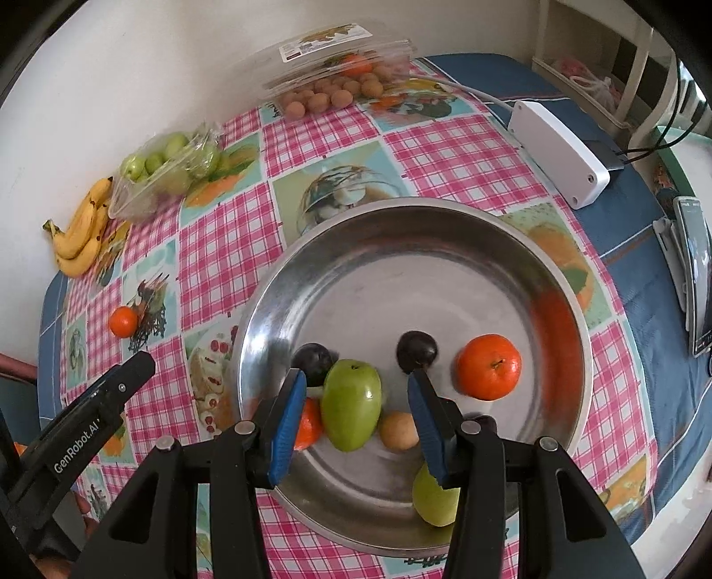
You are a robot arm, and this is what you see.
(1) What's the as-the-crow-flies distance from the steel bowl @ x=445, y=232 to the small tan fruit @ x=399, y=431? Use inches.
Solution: The vector from the steel bowl @ x=445, y=232 to the small tan fruit @ x=399, y=431 has a length of 5.3 inches.
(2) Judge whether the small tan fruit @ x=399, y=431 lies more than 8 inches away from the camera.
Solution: no
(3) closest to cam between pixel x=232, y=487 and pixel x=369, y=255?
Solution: Between pixel x=232, y=487 and pixel x=369, y=255, the one that comes first in depth is pixel x=232, y=487.
